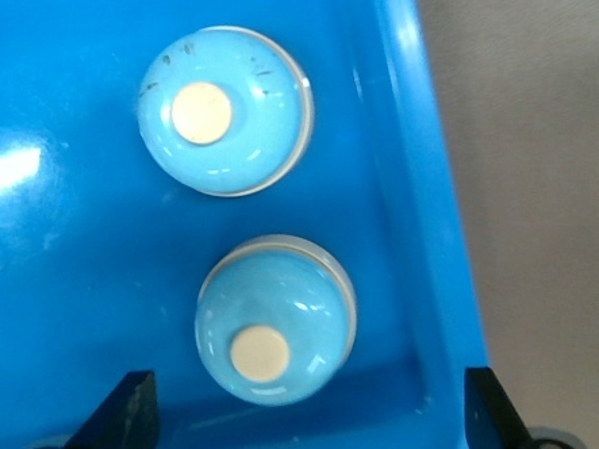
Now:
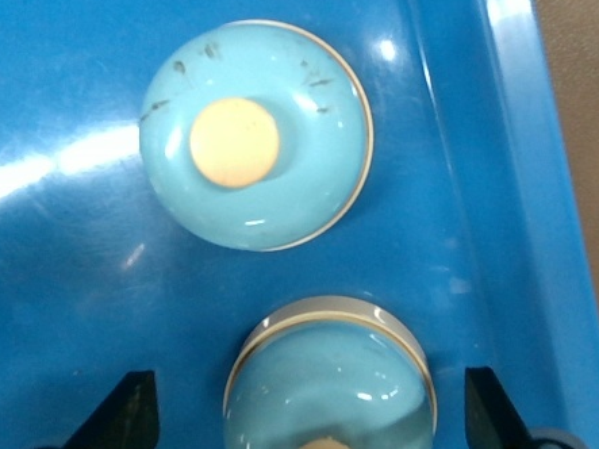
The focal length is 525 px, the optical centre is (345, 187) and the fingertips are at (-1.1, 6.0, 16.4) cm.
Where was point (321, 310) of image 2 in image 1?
[273, 243]
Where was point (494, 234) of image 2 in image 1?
[398, 193]
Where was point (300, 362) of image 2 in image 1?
[252, 275]
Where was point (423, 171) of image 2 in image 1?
[352, 145]
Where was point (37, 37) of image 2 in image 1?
[66, 34]
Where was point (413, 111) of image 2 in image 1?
[346, 100]
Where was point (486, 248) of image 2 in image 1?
[395, 204]
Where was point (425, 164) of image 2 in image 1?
[354, 140]
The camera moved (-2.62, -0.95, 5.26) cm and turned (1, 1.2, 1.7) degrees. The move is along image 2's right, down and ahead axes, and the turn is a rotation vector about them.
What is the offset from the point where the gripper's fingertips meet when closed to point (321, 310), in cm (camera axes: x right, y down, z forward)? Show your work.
Match in image 1: (273, 243)
Lens distortion: small
With the camera's turn undone = (273, 243) rotated by (-1, -1.2, -1.7) degrees = (263, 255)
Disparity in x = 263 - 321 = -58 px
Pixels from centre = 263 - 345 = -82 px
Depth = (focal length * move right - pixels from centre * move ahead) / disparity = (525 * (-2.62) - (-82) * 5.26) / (-58) = (-1375.5 - (-431.32)) / (-58) = -944.18 / (-58) = 16.3 cm
Right of the camera = (x - centre x) * depth / focal length = (321 - 345) * 16.3 / 525 = -0.7 cm
Down from the camera = (y - centre y) * depth / focal length = (310 - 187) * 16.3 / 525 = 3.8 cm
From the fingertips = (right, down, depth) - fingertips = (-0.7, 3.8, 16.3) - (-1.1, 6.0, 16.4) = (0.4, -2.2, -0.1) cm
Between the fingers? no
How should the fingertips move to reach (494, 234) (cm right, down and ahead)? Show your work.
Match in image 1: (398, 193)
Lens distortion: small
With the camera's turn undone = (398, 193) rotated by (-1, -1.2, -1.7) degrees = (387, 201)
Disparity in x = 387 - 494 = -107 px
Pixels from centre = 387 - 345 = 42 px
Depth = (focal length * move right - pixels from centre * move ahead) / disparity = (525 * (-2.62) - 42 * 5.26) / (-107) = (-1375.5 - 220.92) / (-107) = -1596.42 / (-107) = 14.9 cm
Right of the camera = (x - centre x) * depth / focal length = (494 - 345) * 14.9 / 525 = 4.2 cm
Down from the camera = (y - centre y) * depth / focal length = (234 - 187) * 14.9 / 525 = 1.3 cm
From the fingertips = (right, down, depth) - fingertips = (4.2, 1.3, 14.9) - (-1.1, 6.0, 16.4) = (5.3, -4.7, -1.5) cm
Between the fingers? no
